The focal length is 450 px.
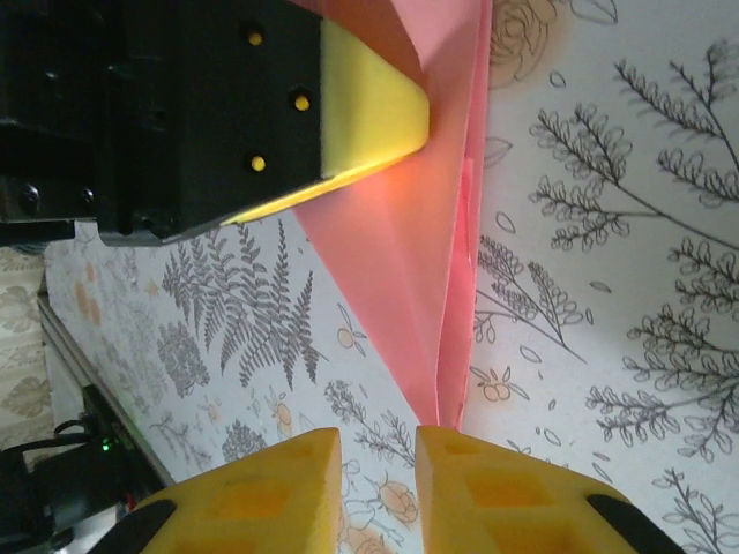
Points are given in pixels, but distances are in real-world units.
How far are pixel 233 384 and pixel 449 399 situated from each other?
0.487ft

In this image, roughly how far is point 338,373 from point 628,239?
119 mm

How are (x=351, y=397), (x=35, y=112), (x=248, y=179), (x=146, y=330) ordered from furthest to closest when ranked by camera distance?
(x=146, y=330) > (x=351, y=397) > (x=248, y=179) > (x=35, y=112)

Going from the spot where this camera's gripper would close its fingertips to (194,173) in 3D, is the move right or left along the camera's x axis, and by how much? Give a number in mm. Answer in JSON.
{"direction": "left", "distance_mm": 42}

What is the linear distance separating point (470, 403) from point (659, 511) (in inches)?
2.13

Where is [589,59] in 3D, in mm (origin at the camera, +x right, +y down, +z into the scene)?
(49, -50, 102)

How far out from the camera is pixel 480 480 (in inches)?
2.77

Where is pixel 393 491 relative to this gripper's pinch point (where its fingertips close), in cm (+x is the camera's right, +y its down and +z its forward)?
(0.7, 4.7, 8.0)

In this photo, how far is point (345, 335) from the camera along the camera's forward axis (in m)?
0.177

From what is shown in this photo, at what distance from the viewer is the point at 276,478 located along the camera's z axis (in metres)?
0.070

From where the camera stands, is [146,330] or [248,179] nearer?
[248,179]

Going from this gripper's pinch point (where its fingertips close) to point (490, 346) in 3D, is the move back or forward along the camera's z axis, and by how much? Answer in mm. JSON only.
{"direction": "forward", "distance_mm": 39}

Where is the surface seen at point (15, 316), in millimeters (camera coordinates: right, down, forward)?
(-479, 54, 597)

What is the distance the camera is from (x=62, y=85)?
0.292 ft

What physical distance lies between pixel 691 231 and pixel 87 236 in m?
0.443

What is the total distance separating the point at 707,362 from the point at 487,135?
0.075m

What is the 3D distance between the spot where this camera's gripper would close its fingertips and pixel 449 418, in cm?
5.7

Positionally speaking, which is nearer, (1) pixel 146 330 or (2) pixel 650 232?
(2) pixel 650 232

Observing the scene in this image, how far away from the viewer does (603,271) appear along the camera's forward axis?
108mm

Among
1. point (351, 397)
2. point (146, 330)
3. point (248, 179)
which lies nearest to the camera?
point (248, 179)

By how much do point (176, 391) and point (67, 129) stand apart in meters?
0.259

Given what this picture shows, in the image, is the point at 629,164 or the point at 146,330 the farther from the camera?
the point at 146,330

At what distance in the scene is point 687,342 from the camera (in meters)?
0.098

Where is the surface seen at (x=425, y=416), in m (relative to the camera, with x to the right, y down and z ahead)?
(0.018, 0.047, 0.152)

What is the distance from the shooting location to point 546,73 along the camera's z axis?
109 millimetres

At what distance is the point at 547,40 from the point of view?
107 millimetres

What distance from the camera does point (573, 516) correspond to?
5.8 cm
